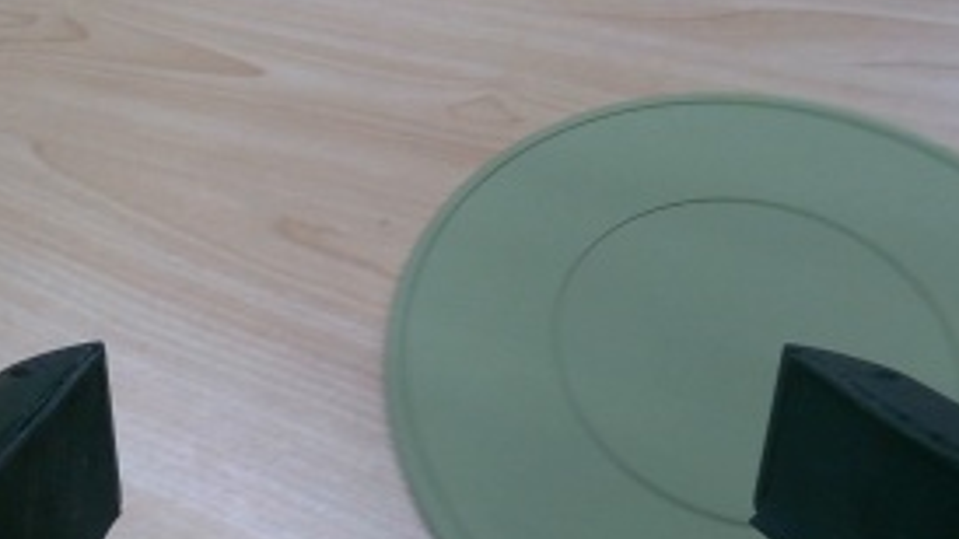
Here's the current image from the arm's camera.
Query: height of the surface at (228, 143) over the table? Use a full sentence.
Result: The surface at (228, 143) is 0 mm above the table.
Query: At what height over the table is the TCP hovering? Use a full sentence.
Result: To bring its tips level with the table, the hand must descend 60 mm.
